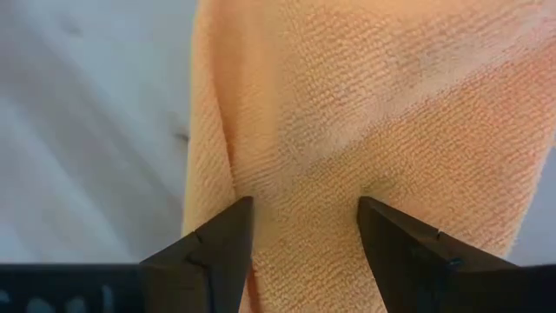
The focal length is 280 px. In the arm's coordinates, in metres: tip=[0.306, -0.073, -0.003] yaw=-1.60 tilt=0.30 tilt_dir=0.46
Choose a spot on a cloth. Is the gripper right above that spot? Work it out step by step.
Cloth: pixel (375, 98)
Where the gripper would land: (307, 202)
Gap right in the picture ≈ 0.025 m
Gap up in the picture ≈ 0.042 m
Picture right, in the arm's axes = (cos(yaw), sin(yaw)) = (cos(-1.60), sin(-1.60)) = (-0.029, -1.000)
Picture up, in the arm's axes = (-sin(yaw), cos(yaw)) = (1.000, -0.029)
Move = gap right · picture right + gap up · picture up = 0.025 · (-0.029, -1.000) + 0.042 · (1.000, -0.029) = (0.041, -0.026) m
New position = tip + move = (0.306, -0.073) + (0.041, -0.026) = (0.347, -0.099) m
Length of the move = √(0.041² + (-0.026)²) = 0.049 m
Lined up (within 0.02 m)? 0.049 ≥ 0.02, so no
